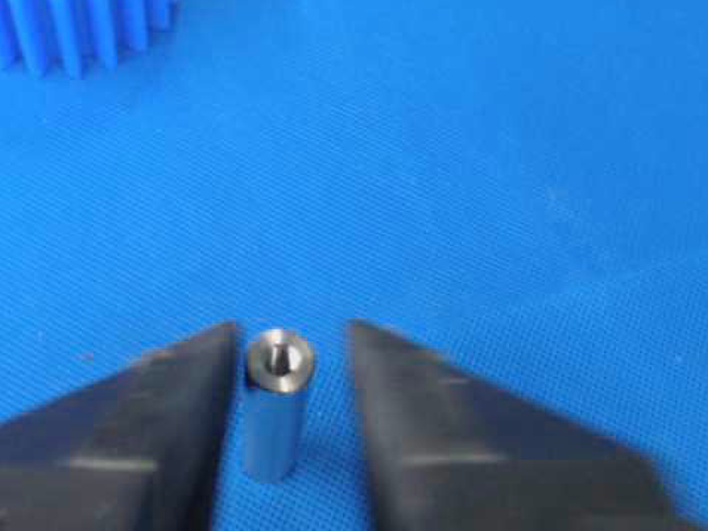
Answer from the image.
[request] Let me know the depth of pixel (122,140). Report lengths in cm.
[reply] 23.6
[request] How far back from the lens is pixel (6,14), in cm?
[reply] 23.1
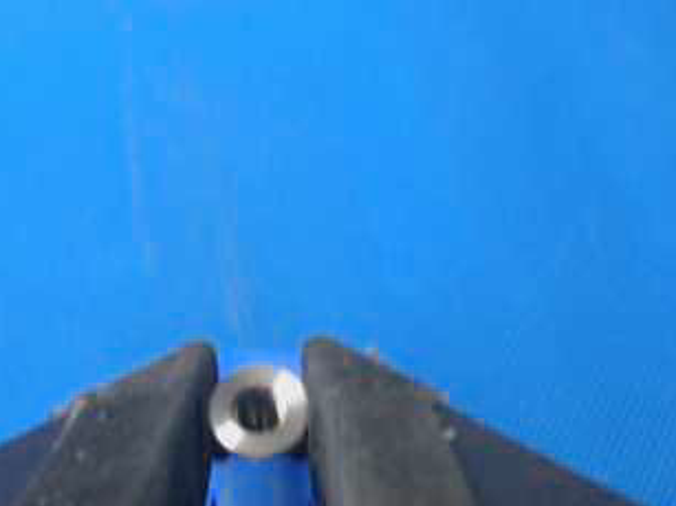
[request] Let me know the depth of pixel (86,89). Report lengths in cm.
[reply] 27.5
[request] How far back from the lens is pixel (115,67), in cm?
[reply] 27.9
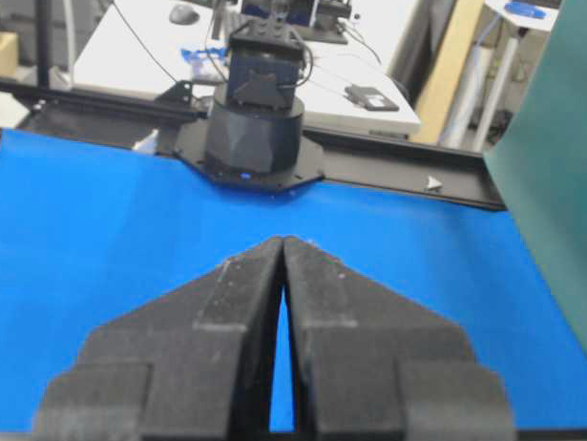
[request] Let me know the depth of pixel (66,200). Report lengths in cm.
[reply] 68.6
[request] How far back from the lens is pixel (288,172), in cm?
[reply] 81.5
